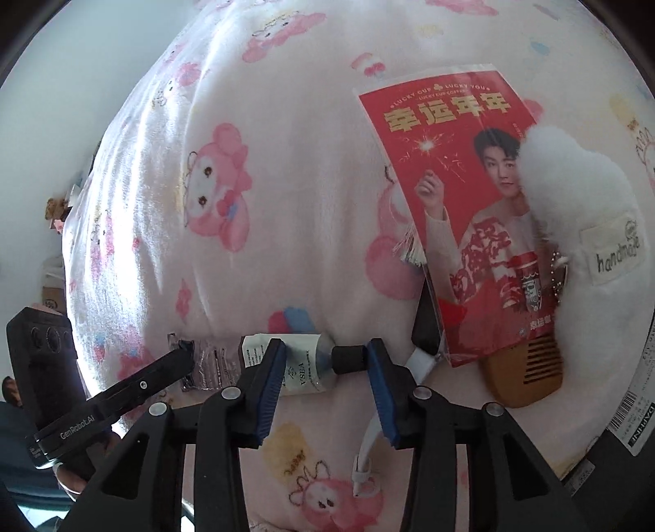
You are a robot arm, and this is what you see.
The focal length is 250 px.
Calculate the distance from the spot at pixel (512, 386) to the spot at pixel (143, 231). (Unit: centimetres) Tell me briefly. It's about 27.4 centimeters.
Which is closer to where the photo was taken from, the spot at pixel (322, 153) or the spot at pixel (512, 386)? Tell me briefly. The spot at pixel (512, 386) is nearer.
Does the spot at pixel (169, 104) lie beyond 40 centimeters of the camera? No
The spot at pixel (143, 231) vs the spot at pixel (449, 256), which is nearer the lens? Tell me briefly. The spot at pixel (449, 256) is the nearer one.
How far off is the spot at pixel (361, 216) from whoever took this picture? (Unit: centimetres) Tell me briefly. Roughly 11.4 centimeters.
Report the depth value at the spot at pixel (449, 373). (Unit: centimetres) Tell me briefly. Looks like 9.4 centimeters.
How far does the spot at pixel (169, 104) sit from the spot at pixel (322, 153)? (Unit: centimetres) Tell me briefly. Straight line: 22.4 centimeters.
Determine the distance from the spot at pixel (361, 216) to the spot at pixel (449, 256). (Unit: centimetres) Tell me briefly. Just about 4.4 centimeters.
